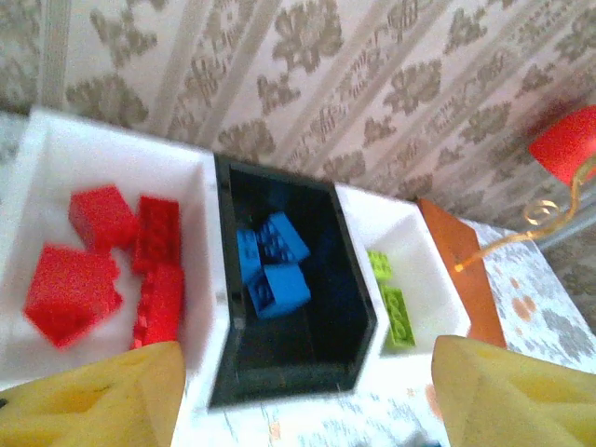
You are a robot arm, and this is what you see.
If the red studded plastic brick at (71, 295) were picked up and set down at the lime green lego at (382, 267), it would have traveled across the image to the right.
Compared with the black bin at (309, 349), the red studded plastic brick at (71, 295) is, in distance from the camera, closer.
Since the red studded plastic brick at (71, 295) won't move, the black bin at (309, 349) must go to the left in the image to meet it.
toward the red studded plastic brick at (71, 295), the camera-relative depth direction for the lime green lego at (382, 267): closer
Sliding the black bin at (309, 349) over to the lime green lego at (382, 267) would move it in the image in this vertical direction: up.
